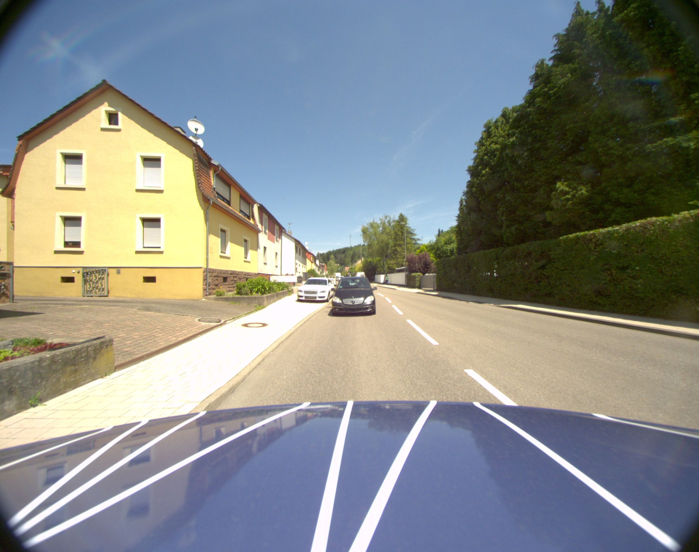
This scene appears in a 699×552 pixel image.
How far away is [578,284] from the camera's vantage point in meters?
9.06

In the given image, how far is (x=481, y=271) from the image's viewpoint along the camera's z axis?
14.9 metres

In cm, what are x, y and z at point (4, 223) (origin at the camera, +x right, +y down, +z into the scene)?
(-1966, -312, 1393)

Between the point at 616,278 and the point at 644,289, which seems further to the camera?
the point at 616,278

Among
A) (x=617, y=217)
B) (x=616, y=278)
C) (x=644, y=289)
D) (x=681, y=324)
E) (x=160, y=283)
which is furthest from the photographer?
(x=160, y=283)

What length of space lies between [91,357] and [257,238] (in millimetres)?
17263

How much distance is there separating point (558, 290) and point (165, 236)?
17267 mm

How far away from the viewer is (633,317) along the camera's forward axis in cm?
751

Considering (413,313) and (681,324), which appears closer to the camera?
(681,324)

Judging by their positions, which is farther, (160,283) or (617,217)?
(160,283)

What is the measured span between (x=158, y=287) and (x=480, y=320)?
45.1 ft

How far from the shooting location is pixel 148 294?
36.8 feet

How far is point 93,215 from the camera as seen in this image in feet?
36.5

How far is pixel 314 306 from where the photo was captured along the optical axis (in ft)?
43.5

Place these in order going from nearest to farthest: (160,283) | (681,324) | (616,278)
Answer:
(681,324)
(616,278)
(160,283)

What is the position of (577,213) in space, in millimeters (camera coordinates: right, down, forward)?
(8665, -2472, 9381)

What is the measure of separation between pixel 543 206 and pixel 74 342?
1710 centimetres

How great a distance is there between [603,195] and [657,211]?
1.80 meters

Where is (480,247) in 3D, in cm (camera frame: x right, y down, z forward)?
(921, -220, 1750)

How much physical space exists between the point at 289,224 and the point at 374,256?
19.8 metres

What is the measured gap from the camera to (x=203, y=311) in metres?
9.34

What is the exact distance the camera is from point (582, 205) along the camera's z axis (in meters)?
9.95

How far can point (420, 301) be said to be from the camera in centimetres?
1505
